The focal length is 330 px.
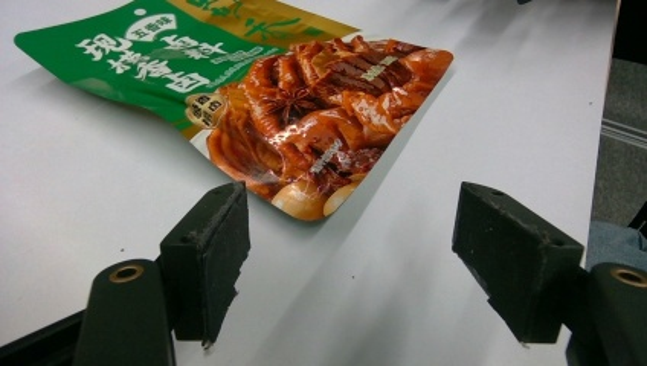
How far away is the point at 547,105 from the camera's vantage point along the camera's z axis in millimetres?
204

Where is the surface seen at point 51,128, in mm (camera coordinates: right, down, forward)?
(-159, -32, 191)

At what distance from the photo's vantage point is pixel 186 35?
0.23m

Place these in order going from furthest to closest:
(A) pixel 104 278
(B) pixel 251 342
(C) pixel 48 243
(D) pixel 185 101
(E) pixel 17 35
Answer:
(E) pixel 17 35 → (D) pixel 185 101 → (C) pixel 48 243 → (B) pixel 251 342 → (A) pixel 104 278

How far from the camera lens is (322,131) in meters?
0.17

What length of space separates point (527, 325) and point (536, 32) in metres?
0.27

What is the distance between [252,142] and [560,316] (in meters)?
0.14

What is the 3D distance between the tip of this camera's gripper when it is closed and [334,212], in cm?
4.5

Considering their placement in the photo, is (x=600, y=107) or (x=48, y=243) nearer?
(x=48, y=243)

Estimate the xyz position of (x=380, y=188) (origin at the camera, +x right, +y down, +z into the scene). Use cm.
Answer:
(2.8, 0.3, 16.6)

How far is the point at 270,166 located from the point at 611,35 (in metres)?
0.28

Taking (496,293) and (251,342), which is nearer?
(496,293)

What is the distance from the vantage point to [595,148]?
0.18 m

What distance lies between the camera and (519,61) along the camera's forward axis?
0.23m

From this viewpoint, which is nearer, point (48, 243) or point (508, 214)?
point (508, 214)

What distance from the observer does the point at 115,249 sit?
145 mm

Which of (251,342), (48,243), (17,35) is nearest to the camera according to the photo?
(251,342)

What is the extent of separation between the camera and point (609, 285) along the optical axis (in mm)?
61

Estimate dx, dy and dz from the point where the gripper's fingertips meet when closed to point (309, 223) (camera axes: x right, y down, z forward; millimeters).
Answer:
(-16, 11, 40)

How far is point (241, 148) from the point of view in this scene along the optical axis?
16.8 cm

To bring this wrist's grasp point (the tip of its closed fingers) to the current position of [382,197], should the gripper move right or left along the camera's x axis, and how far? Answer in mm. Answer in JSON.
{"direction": "right", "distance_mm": 19}

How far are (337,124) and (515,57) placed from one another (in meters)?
0.15

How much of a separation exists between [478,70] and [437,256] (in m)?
0.15

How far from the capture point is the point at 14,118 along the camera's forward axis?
196mm

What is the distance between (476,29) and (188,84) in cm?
21.9

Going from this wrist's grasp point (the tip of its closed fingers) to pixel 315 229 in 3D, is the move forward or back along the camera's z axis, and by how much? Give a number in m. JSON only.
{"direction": "forward", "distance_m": 0.039}

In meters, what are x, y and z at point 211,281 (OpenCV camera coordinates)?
(-0.024, 0.021, 0.070)
